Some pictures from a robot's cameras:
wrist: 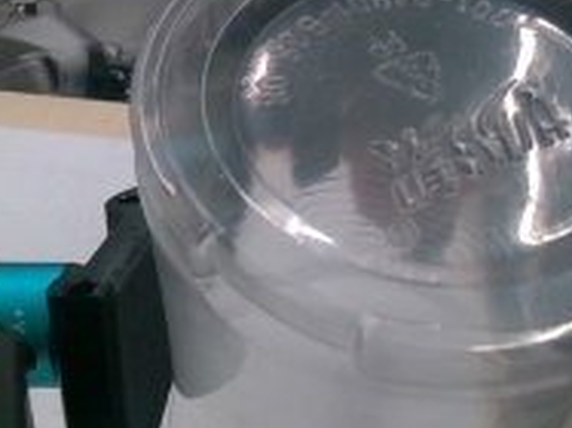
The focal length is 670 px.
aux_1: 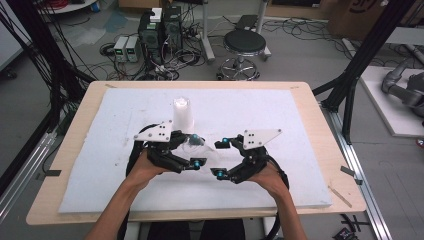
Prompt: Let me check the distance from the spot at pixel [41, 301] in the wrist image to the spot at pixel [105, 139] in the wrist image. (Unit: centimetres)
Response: ~48 cm

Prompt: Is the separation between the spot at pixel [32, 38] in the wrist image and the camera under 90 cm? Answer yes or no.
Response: No

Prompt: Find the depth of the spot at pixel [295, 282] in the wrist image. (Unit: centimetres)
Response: ~6 cm

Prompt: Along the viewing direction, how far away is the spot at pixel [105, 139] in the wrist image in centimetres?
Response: ~54 cm

